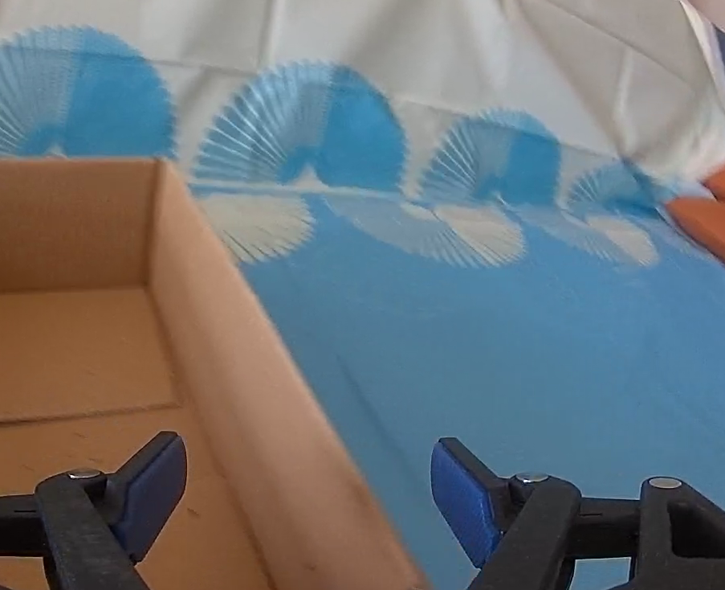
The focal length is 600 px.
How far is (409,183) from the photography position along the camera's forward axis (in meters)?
0.75

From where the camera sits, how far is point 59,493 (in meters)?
0.08

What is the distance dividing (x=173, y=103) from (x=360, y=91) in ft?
0.76

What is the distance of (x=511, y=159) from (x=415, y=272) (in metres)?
0.37

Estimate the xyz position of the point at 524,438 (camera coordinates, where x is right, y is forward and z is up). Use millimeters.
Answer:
(116, 408, -100)

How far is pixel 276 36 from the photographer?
63.6 centimetres

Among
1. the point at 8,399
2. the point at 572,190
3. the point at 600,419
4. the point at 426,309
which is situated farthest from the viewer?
the point at 572,190

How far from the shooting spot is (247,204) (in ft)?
2.01

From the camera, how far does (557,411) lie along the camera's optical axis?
0.44 metres

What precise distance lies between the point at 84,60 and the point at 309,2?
0.26m

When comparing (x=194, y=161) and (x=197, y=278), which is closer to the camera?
(x=197, y=278)

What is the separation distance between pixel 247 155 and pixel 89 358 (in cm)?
39.7

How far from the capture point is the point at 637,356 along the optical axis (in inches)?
21.16

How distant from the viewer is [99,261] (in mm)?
385

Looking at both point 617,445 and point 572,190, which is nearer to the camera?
point 617,445

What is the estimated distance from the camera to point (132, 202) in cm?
37.9

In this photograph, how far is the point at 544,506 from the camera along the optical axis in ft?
0.28

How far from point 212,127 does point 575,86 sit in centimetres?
55.7

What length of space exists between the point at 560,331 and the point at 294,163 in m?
0.37

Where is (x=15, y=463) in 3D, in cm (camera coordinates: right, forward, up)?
(-16.3, 24.2, -8.0)

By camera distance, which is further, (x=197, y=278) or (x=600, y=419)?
(x=600, y=419)

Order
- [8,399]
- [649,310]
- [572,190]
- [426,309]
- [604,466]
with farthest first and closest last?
[572,190] > [649,310] > [426,309] > [604,466] > [8,399]

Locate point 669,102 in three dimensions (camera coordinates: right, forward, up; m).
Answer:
(0.577, 0.975, 0.355)
